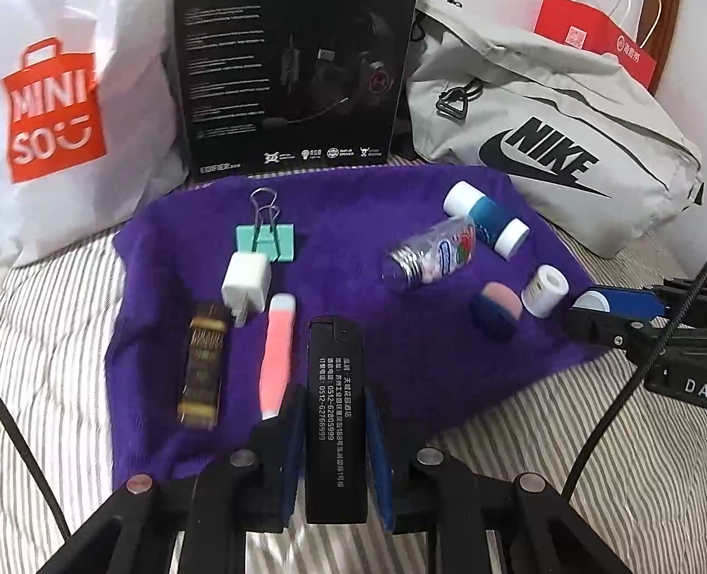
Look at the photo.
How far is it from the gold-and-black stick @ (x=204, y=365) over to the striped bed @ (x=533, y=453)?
8.2 in

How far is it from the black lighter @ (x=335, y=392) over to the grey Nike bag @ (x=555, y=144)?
12.5 in

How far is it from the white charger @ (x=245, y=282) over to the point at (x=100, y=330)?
4.7 in

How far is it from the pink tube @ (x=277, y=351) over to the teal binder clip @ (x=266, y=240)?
3.4 in

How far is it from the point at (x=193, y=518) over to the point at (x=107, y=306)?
8.6 in

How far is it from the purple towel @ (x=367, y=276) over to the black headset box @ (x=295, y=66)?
7.7 in

